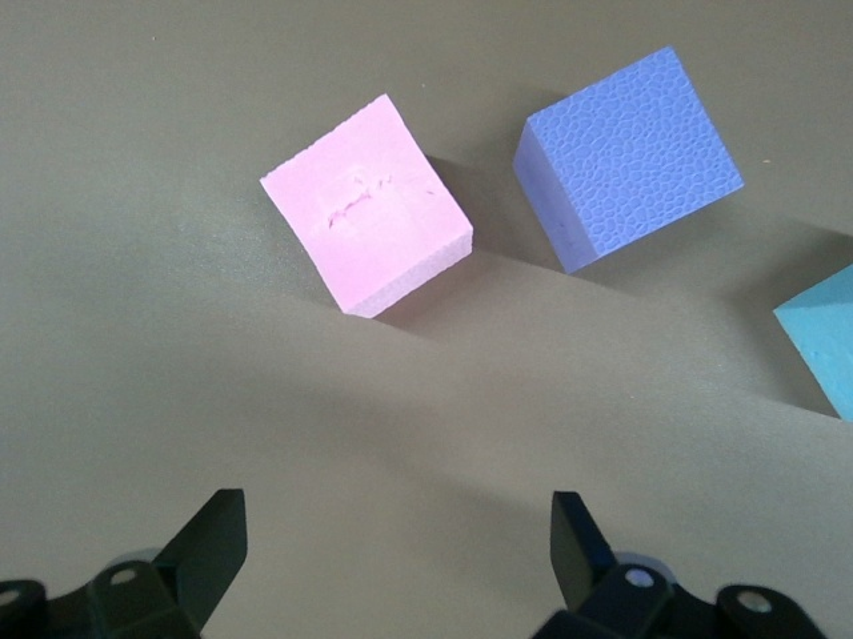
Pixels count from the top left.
Taking rightward in the camera view as positive, is the sideways position of the light blue block @ <627, 156> minus that of the gripper negative or positive?
[A] positive [B] negative
-> [A] positive
Scanning the photo from the right edge inward, does the pink block @ <380, 226> show up later than the light blue block @ <627, 156>?
[A] no [B] yes
-> [B] yes
